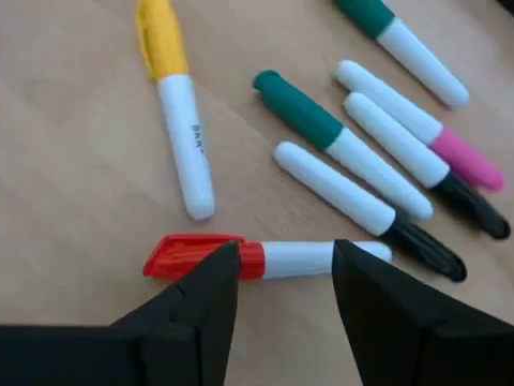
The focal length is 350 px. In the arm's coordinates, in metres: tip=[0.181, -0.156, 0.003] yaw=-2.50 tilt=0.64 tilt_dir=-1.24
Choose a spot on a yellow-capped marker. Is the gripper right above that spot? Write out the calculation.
Yellow-capped marker: at (176, 128)
Spot straight below the gripper: (269, 256)
Offset right in the image ≈ -0.034 m
Offset up in the image ≈ 0.046 m
Image right, in the arm's axes = (cos(yaw), sin(yaw)) = (cos(-2.50), sin(-2.50)) = (-0.801, -0.598)
Image up, in the arm's axes = (-sin(yaw), cos(yaw)) = (0.598, -0.801)
Move = offset right × image right + offset up × image up = -0.034 × (-0.801, -0.598) + 0.046 × (0.598, -0.801) = (0.055, -0.017) m
Target = tip + move = (0.181, -0.156) + (0.055, -0.017) = (0.236, -0.173) m
Distance to move = √(0.055² + (-0.017)²) = 0.058 m
Lined up (within 0.02 m)? 0.058 ≥ 0.02, so no
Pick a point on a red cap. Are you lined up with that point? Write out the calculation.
Red cap: at (251, 261)
Spot straight below the gripper: (269, 256)
Offset right in the image ≈ -0.006 m
Offset up in the image ≈ -0.002 m
Image right, in the arm's axes = (cos(yaw), sin(yaw)) = (cos(-2.50), sin(-2.50)) = (-0.801, -0.598)
Image up, in the arm's axes = (-sin(yaw), cos(yaw)) = (0.598, -0.801)
Move = offset right × image right + offset up × image up = -0.006 × (-0.801, -0.598) + (-0.002) × (0.598, -0.801) = (0.004, 0.005) m
Target = tip + move = (0.181, -0.156) + (0.004, 0.005) = (0.185, -0.151) m
Distance to move = √(0.004² + 0.005²) = 0.006 m
Lined up (within 0.02 m)? 0.006 < 0.02, so yes
